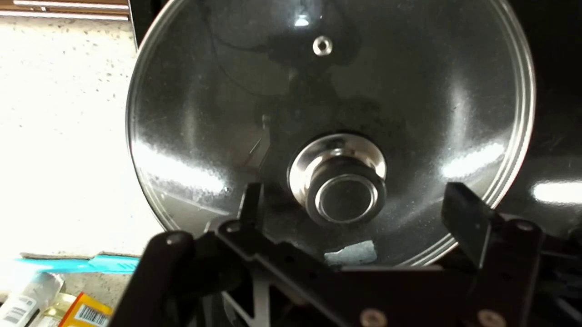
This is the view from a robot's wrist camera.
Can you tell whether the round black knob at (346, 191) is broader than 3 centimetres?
Yes.

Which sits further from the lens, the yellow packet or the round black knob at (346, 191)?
The yellow packet.

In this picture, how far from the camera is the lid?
Roughly 19.2 centimetres.

